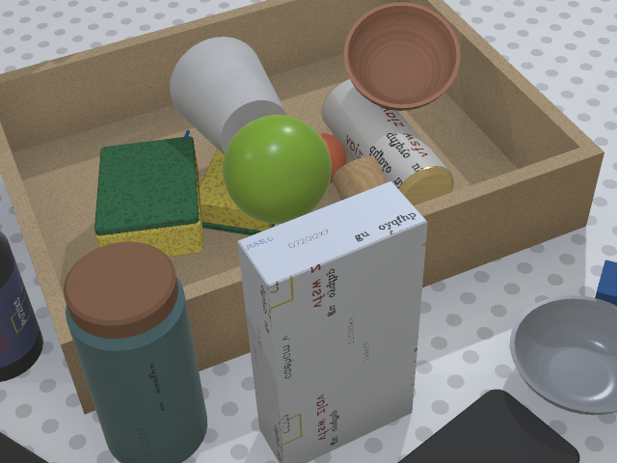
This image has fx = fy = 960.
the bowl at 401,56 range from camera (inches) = 31.2
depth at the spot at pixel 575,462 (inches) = 23.3
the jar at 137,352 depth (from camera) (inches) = 20.3
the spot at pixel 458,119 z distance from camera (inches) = 33.0
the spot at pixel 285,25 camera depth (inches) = 34.0
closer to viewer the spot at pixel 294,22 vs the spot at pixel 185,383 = spot at pixel 185,383
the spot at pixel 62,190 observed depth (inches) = 31.1
